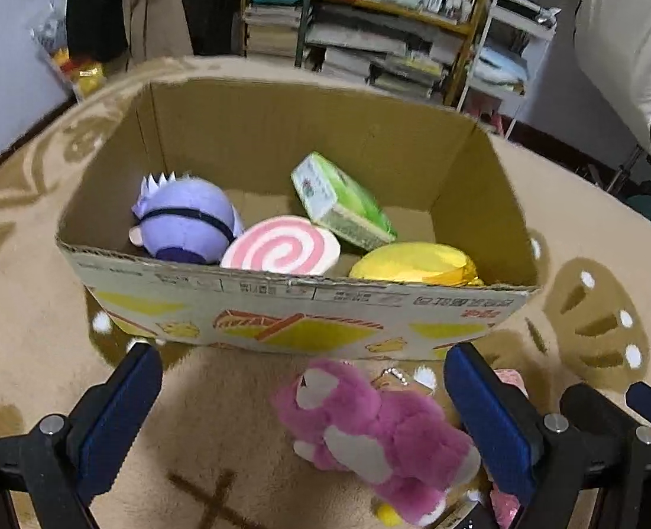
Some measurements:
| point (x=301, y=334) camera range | 203 millimetres |
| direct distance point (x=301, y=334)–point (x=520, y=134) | 1420 millimetres |
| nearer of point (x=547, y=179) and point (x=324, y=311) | Point (x=324, y=311) |
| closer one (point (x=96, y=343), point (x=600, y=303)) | Point (x=96, y=343) |
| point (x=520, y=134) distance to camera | 1241 millimetres |
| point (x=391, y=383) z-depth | 238 millimetres |
